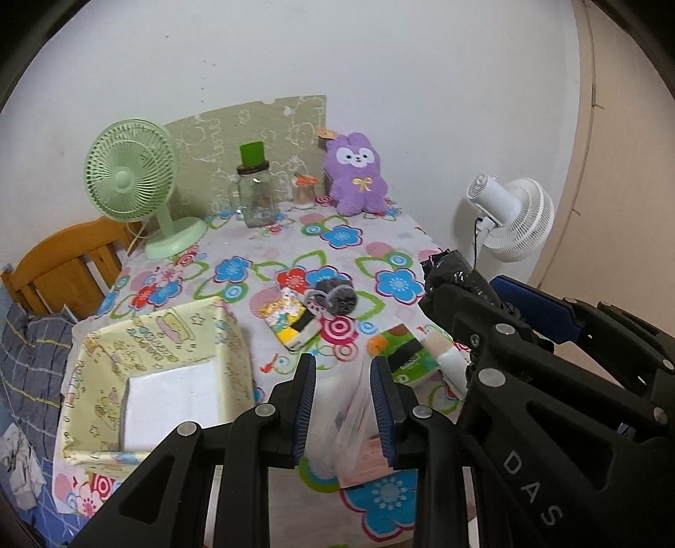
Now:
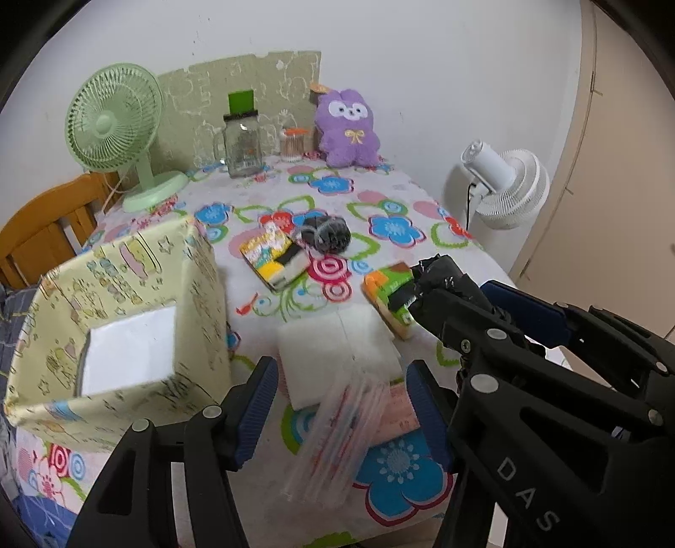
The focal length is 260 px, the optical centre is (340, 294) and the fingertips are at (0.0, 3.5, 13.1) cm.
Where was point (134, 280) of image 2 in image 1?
[171, 344]
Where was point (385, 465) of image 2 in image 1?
[378, 495]
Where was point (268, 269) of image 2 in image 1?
[286, 334]
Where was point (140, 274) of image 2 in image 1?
[176, 340]
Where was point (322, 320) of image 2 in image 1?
[333, 378]
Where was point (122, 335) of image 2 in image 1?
[159, 385]
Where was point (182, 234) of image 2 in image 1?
[211, 312]
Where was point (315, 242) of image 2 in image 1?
[326, 305]
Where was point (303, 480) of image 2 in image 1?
[313, 505]
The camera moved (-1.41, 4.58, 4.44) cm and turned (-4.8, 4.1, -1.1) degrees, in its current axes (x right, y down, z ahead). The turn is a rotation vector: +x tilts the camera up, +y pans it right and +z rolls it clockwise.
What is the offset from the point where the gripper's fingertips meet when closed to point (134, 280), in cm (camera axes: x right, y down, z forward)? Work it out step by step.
In image 1: (171, 344)
Lens distortion: too large to triangulate
Estimated depth ≈ 19.1 cm
Right of the camera ≈ -19.7 cm
Down from the camera ≈ -1.4 cm
From the fingertips = (right, down, depth) - fingertips = (-19.7, -1.4, 19.1) - (0.0, 3.5, 13.1) = (-19.7, -4.9, 6.0) cm
If I closed now, would that point be between the fingertips? no
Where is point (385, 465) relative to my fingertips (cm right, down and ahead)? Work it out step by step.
In image 1: (378, 495)
Lens distortion: too large to triangulate
Estimated depth ≈ 15.4 cm
Right of the camera ≈ 3.2 cm
Down from the camera ≈ 12.2 cm
From the fingertips = (right, down, depth) - fingertips = (3.2, 12.2, 15.4) - (0.0, 3.5, 13.1) = (3.2, 8.7, 2.3) cm
If I closed now, would that point be between the fingertips? no
